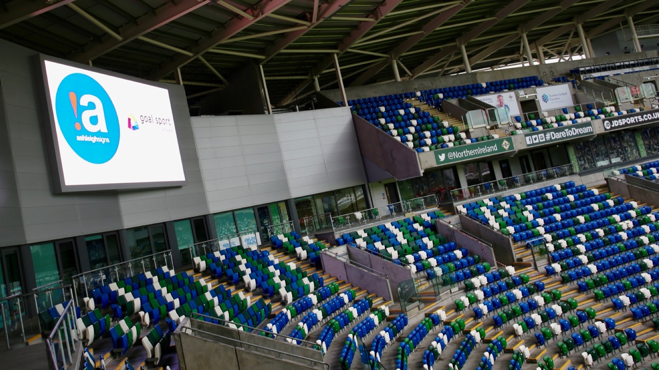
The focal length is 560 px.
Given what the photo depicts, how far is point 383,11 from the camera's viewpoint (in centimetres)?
2469

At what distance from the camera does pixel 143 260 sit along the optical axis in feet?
52.3

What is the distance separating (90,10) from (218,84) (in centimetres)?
1226

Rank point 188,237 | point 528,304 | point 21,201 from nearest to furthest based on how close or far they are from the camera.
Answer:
point 21,201 < point 528,304 < point 188,237

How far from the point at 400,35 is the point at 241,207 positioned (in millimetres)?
13660

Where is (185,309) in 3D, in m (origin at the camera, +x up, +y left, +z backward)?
(-2.91, 3.37, -13.04)

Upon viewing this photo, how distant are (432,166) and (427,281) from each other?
6.51m

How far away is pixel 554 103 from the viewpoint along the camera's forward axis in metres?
32.5

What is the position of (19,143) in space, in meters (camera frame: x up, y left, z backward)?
(1.07, 7.88, -14.15)

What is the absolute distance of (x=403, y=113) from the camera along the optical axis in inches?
1130

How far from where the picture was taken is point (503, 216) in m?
23.8

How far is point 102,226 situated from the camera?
16500mm

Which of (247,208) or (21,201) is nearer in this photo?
(21,201)

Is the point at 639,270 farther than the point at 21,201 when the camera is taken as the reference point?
Yes

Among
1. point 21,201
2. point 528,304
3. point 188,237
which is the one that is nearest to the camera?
point 21,201

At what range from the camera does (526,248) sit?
2172 centimetres

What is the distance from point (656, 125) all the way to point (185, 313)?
3093 cm

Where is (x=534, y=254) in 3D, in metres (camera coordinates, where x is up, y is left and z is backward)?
(-2.56, -7.56, -20.50)

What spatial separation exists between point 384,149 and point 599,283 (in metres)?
10.5

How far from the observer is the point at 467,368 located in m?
13.1

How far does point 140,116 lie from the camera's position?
18.4 metres

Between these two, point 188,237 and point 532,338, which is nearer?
point 532,338

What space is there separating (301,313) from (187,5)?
32.0ft
